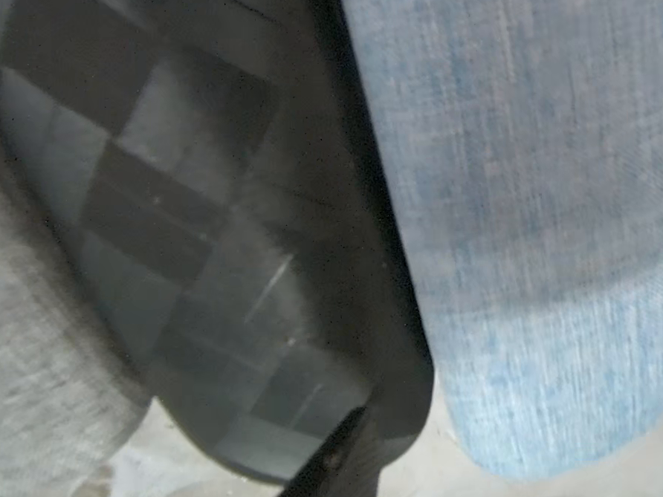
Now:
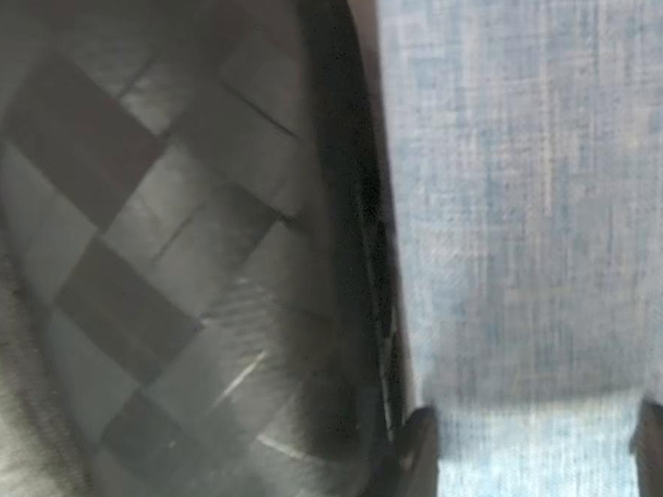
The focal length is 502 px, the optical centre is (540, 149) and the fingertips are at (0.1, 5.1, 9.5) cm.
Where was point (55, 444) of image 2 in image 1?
[23, 207]
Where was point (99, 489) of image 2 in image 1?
[87, 275]
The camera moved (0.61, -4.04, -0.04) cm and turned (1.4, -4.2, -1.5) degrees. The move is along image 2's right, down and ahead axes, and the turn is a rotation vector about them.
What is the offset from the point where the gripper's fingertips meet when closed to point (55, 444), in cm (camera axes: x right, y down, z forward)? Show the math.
In image 1: (23, 207)
Lens distortion: small
With the camera's turn undone = (23, 207) rotated by (-1.4, 4.2, 1.5) degrees = (91, 203)
Parallax in y = 203 - 444 = -241 px
Pixels from centre = 203 - 149 = 54 px
Depth = (focal length * move down - pixels from centre * move ahead) / parallax = (502 * (-4.04) - 54 * (-0.04)) / (-241) = (-2028.08 - (-2.16)) / (-241) = -2025.92 / (-241) = 8.4 cm
Right of the camera ~ -8.2 cm
Down from the camera ~ 4.6 cm
From the fingertips = (right, down, depth) - fingertips = (-8.2, 4.6, 8.4) - (0.1, 5.1, 9.5) = (-8.3, -0.5, -1.1) cm
Between the fingers? no
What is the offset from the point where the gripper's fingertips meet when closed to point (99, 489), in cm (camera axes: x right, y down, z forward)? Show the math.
In image 1: (87, 275)
Lens distortion: small
With the camera's turn undone = (87, 275) rotated by (-1.4, 4.2, 1.5) degrees = (144, 269)
Parallax in y = 269 - 489 = -220 px
Pixels from centre = 269 - 149 = 120 px
Depth = (focal length * move down - pixels from centre * move ahead) / parallax = (502 * (-4.04) - 120 * (-0.04)) / (-220) = (-2028.08 - (-4.8)) / (-220) = -2023.28 / (-220) = 9.2 cm
Right of the camera ~ -8.1 cm
Down from the camera ~ 5.9 cm
From the fingertips = (right, down, depth) - fingertips = (-8.1, 5.9, 9.2) - (0.1, 5.1, 9.5) = (-8.2, 0.8, -0.3) cm
Between the fingers? no
